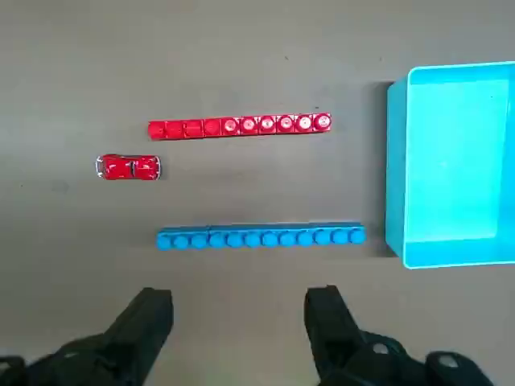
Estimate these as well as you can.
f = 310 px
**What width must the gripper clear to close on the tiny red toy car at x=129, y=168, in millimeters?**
I'd put it at 42 millimeters.

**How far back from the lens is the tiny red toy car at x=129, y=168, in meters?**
Approximately 0.55 meters.

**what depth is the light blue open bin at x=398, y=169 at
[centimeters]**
54 centimeters, roughly.

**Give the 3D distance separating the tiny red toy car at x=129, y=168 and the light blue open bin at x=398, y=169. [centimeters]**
It's about 47 centimeters.

